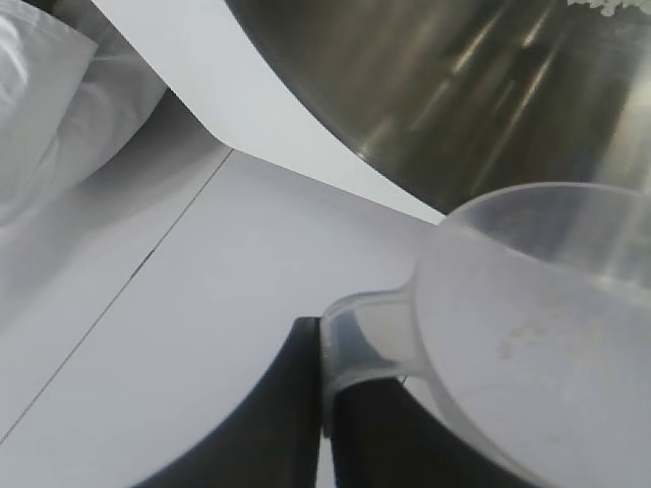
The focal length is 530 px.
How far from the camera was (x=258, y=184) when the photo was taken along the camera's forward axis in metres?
0.670

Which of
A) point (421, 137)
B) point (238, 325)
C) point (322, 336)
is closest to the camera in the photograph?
point (322, 336)

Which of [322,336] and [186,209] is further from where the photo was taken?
[186,209]

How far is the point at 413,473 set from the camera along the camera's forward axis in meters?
0.063

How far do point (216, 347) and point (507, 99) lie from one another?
0.447m

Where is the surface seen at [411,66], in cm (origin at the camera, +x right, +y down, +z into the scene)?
(3.2, -6.7, 21.5)

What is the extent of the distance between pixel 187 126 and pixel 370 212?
312mm

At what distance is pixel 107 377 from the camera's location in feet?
1.928

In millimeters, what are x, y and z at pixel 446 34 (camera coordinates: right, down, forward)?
(47, -81, 217)

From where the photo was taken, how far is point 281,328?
1.868ft

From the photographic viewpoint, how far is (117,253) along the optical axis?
2.198ft

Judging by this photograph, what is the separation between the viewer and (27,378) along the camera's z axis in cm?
61.4

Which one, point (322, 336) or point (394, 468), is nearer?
point (394, 468)

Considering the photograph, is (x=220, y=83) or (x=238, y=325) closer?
(x=220, y=83)

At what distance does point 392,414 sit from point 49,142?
66.2 cm

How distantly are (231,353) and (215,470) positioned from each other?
524mm

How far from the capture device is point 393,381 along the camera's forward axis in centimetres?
9.0

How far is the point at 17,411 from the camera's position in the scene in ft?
1.955

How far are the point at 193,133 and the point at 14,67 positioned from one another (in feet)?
0.803

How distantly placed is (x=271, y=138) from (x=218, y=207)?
0.220 meters

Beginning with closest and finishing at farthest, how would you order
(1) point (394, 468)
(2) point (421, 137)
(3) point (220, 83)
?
1. (1) point (394, 468)
2. (2) point (421, 137)
3. (3) point (220, 83)

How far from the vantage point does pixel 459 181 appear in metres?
0.214

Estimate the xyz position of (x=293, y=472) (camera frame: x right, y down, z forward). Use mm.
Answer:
(-5, 29, 63)
